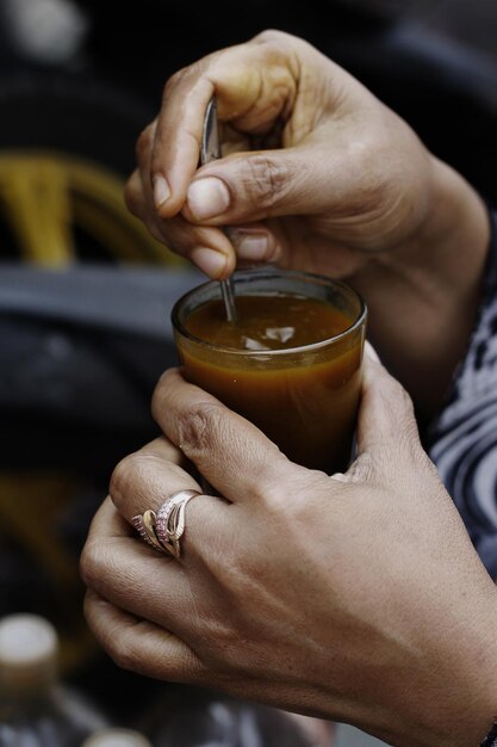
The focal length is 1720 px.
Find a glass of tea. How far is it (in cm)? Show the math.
Position in the image: (281, 357)
Opposite edges: (205, 283), (353, 431)
Size in the image = √((353 − 205)² + (431 − 283)²) = 209 px
Real size ≈ 7.4 cm
Depth = focal length × real size ÷ size in the image = 1720 × 7.4 ÷ 209 = 60.9 cm
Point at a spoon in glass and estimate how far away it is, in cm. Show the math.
Position in the image: (207, 156)
Opposite edges: (212, 97), (231, 321)
Size in the image = √((231 − 212)² + (321 − 97)²) = 225 px
Real size ≈ 8.4 cm
Depth = focal length × real size ÷ size in the image = 1720 × 8.4 ÷ 225 = 64.2 cm
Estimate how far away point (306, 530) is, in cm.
54.2
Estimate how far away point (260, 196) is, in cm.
64.2
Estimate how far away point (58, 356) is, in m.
0.822
